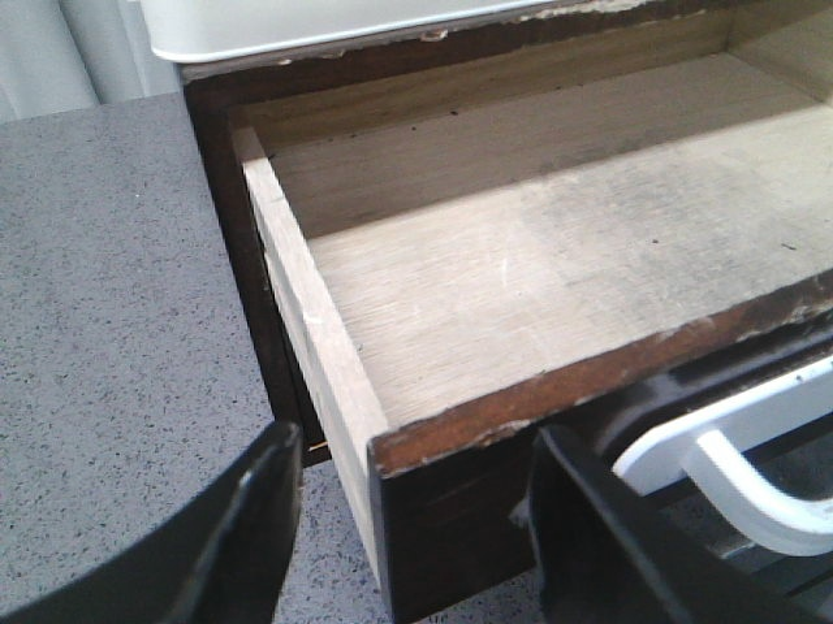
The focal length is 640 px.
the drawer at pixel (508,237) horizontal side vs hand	right
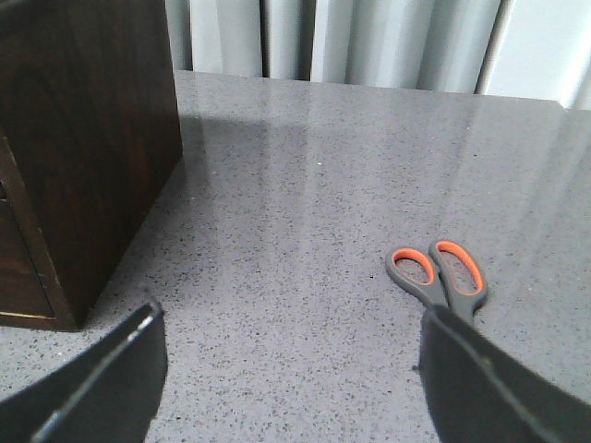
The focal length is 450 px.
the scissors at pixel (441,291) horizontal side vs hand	right
